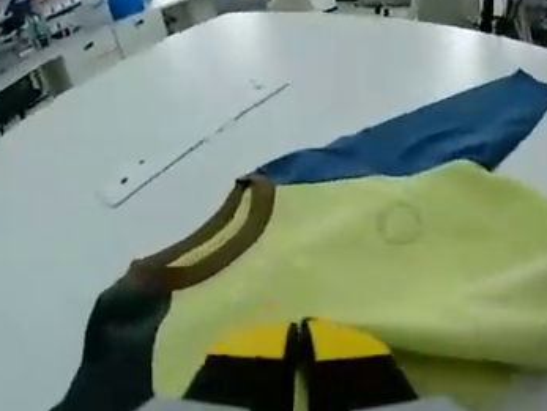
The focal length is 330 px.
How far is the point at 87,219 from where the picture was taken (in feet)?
1.00

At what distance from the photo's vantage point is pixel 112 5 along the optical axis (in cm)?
199.1

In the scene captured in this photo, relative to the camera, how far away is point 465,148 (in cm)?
26.7

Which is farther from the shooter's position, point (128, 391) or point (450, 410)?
point (128, 391)

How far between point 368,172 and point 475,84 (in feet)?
0.87

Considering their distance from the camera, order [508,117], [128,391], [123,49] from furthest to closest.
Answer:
[123,49]
[508,117]
[128,391]

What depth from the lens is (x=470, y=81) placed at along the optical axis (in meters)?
0.39

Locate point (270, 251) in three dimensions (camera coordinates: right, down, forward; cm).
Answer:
(-0.2, 3.1, 22.2)

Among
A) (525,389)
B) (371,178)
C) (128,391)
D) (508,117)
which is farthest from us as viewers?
(508,117)

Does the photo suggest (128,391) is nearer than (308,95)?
Yes

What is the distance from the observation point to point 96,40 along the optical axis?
68.96 inches

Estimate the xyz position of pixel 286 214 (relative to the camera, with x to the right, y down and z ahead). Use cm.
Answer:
(0.9, 0.7, 24.6)

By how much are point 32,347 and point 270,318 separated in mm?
205

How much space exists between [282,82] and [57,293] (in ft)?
1.28

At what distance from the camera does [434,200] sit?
22.3 cm

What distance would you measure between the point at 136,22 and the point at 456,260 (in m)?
2.40

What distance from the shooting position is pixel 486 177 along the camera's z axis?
8.71 inches

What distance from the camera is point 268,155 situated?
12.96 inches

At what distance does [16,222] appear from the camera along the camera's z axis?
0.33 m

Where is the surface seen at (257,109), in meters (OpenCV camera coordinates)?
(-0.021, -0.121, 0.408)

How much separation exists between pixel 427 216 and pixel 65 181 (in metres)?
0.41

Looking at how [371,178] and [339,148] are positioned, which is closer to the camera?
[371,178]

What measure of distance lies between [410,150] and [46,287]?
1.183 ft
